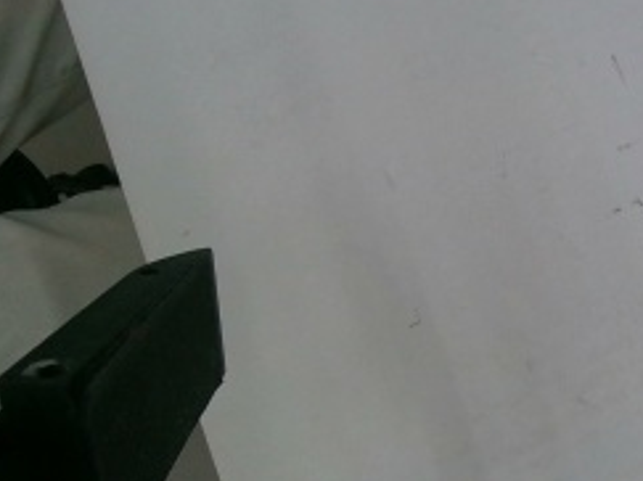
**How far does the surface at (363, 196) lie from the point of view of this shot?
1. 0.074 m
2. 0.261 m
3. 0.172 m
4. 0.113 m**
2

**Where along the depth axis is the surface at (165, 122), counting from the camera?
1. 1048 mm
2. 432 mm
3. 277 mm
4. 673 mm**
3

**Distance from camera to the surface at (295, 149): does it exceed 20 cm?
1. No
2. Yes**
2

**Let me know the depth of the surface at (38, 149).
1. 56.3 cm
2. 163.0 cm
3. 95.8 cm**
3

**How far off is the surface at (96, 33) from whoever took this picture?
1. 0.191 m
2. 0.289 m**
2

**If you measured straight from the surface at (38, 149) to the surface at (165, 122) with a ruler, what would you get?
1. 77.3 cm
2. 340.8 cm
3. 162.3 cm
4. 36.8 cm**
1

